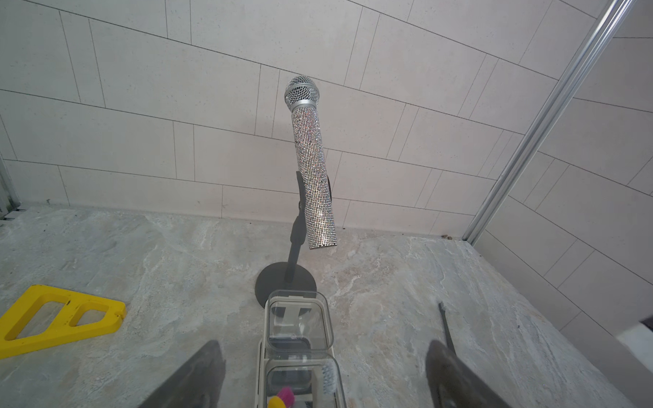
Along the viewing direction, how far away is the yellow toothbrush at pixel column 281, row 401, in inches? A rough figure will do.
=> around 6 in
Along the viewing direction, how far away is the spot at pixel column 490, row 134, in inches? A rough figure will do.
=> around 25 in
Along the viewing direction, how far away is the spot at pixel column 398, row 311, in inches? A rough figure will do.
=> around 18 in
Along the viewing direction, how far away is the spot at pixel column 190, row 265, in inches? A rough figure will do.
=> around 17 in
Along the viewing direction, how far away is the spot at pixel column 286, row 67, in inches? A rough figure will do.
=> around 19 in
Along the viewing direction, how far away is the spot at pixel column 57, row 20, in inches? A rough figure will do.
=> around 15 in
